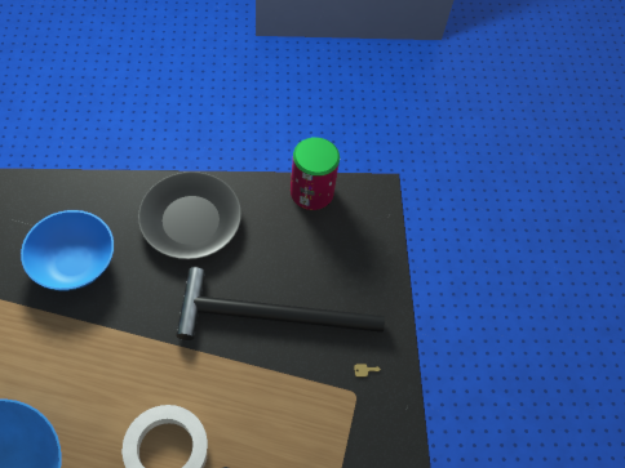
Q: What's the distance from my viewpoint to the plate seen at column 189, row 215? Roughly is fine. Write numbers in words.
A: One hundred sixteen centimetres.
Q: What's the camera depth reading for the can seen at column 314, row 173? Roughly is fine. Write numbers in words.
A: One hundred nine centimetres.
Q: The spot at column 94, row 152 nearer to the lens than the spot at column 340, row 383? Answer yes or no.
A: No.
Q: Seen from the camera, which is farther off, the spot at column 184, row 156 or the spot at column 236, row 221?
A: The spot at column 184, row 156.
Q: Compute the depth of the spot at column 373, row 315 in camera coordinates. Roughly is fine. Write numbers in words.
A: One hundred eight centimetres.
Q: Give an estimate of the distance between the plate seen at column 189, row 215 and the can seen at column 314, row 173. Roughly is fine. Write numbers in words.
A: Twenty-three centimetres.
